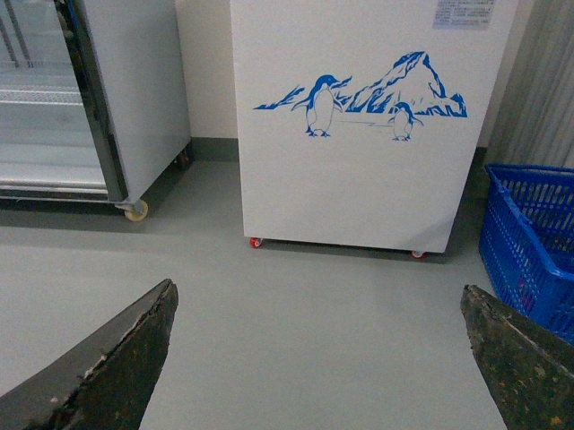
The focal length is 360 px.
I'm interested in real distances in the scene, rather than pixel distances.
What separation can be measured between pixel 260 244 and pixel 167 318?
2.809ft

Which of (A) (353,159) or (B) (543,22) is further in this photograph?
(B) (543,22)

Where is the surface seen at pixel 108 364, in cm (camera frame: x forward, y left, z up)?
(6.8, 3.4, -2.8)

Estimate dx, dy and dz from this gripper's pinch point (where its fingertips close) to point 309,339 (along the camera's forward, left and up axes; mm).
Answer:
(609, -37, -216)

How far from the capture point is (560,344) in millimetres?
74

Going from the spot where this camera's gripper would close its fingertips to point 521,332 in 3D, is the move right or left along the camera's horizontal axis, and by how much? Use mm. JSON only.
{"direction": "right", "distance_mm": 42}

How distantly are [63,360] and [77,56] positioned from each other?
2.882ft

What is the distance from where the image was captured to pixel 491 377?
0.09m

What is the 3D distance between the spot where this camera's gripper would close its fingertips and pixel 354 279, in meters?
0.77

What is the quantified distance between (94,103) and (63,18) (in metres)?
0.17

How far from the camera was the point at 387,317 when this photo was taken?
2.508 ft

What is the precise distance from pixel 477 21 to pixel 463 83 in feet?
0.34

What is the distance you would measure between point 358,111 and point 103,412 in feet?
2.37

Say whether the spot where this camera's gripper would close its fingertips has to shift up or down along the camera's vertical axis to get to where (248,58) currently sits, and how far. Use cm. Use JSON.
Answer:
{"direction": "up", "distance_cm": 33.6}

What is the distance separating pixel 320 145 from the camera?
76.7cm

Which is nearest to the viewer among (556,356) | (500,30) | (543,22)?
(556,356)

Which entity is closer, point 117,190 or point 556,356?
point 556,356

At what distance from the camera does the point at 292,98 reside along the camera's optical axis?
0.72 meters

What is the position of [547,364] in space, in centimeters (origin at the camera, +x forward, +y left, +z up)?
(7.0, -5.2, -2.9)

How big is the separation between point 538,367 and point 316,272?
0.80 metres

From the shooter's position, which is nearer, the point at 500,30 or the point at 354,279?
the point at 500,30

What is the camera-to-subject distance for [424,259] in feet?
3.02

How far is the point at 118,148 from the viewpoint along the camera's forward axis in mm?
840

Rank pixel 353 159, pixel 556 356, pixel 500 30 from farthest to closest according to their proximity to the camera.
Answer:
pixel 353 159, pixel 500 30, pixel 556 356

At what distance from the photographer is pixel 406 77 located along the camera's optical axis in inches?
26.50

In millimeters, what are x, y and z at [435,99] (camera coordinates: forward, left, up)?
(688, -287, 232)

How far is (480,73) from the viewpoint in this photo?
0.66 meters
